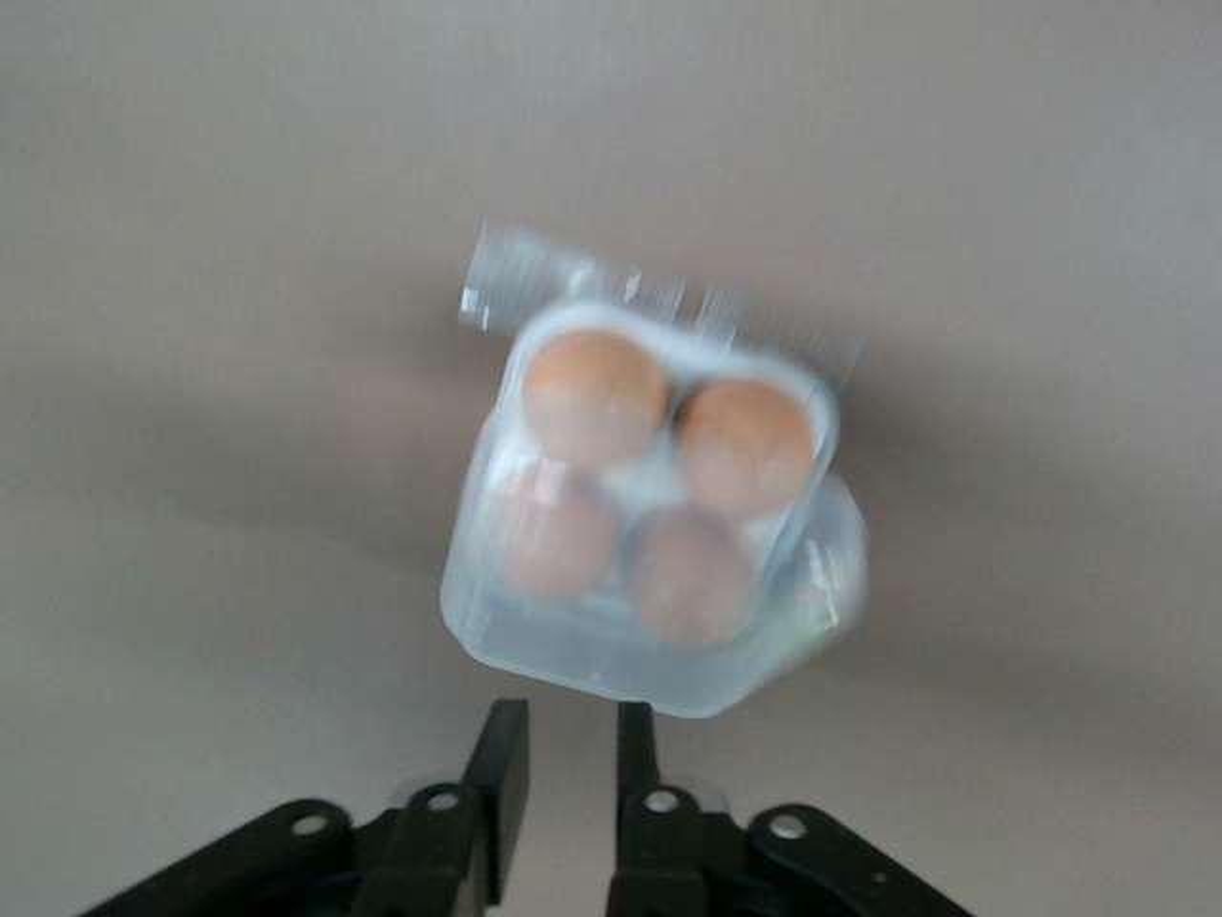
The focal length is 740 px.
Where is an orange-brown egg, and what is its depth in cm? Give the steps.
Location: (694, 572)
Opposite edges: (629, 572), (750, 582)
Size in pixels = √((750 − 629)² + (582 − 572)²) = 121 px
Actual size ≈ 3.9 cm
Distance from the camera = focal length × actual size ÷ size in pixels = 740 × 3.9 ÷ 121 = 23.9 cm
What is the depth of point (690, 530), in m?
0.231
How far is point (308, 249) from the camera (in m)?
0.235
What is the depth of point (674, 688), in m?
0.286
